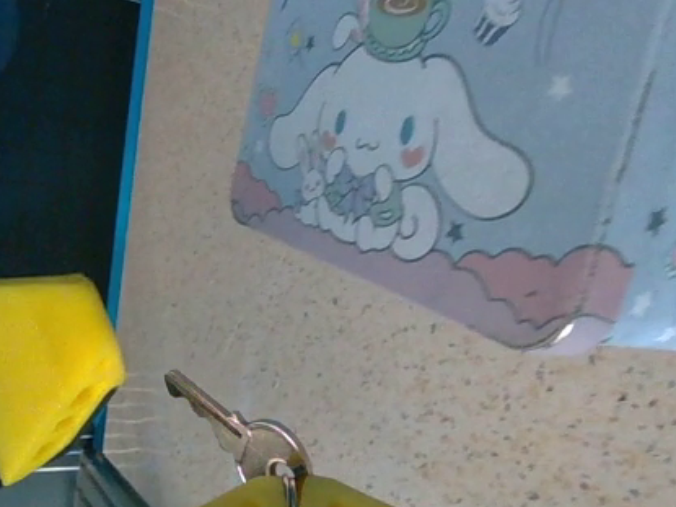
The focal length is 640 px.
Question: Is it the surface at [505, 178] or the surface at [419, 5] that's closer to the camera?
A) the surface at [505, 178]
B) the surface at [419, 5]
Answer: A

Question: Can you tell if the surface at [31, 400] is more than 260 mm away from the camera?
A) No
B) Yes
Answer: A

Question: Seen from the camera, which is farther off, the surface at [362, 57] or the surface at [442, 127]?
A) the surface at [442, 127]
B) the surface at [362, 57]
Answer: B

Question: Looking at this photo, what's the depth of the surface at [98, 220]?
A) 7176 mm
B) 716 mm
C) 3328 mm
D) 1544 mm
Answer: B

